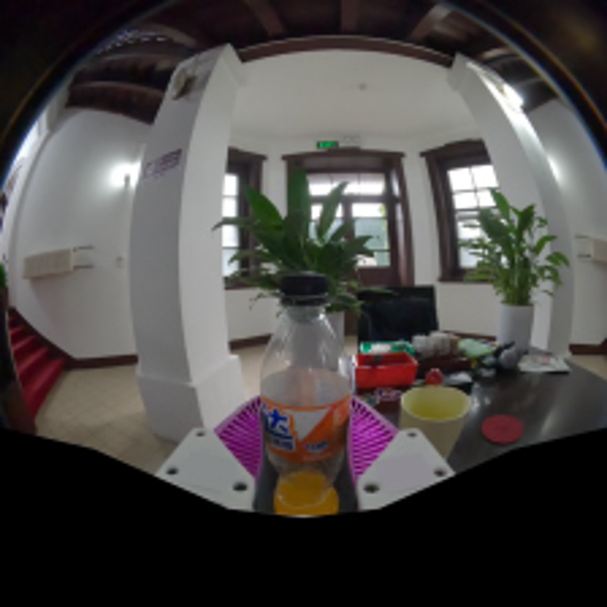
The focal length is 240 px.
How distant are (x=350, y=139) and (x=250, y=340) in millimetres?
3799

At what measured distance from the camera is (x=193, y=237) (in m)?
1.198

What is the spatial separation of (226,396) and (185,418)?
34.0 cm

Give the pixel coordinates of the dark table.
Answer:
(543,407)

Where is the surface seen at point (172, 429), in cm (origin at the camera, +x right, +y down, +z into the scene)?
(-86.5, 82.9, 118.9)

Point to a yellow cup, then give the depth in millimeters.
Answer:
(434,413), 270 millimeters

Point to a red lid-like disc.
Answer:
[502,429]

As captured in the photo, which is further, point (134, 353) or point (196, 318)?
point (134, 353)

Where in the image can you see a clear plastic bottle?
(307, 402)

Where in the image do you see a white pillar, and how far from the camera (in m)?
[185,245], 1.132 m

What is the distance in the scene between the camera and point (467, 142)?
2296 mm

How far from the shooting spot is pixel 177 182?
1.051m

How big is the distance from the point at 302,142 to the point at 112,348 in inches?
172.45

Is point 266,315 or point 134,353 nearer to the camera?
point 134,353

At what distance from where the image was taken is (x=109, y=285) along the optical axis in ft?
7.382

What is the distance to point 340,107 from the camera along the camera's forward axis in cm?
240.3

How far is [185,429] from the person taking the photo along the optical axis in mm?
1167

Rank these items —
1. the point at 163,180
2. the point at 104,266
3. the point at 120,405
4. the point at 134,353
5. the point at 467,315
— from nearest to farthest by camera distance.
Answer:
the point at 163,180 < the point at 120,405 < the point at 104,266 < the point at 134,353 < the point at 467,315

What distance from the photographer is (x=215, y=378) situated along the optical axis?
1324 mm

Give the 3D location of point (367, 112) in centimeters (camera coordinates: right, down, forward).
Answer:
(90.1, -275.0, 248.8)

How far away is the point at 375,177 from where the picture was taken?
3738mm

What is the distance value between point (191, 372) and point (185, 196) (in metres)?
0.973
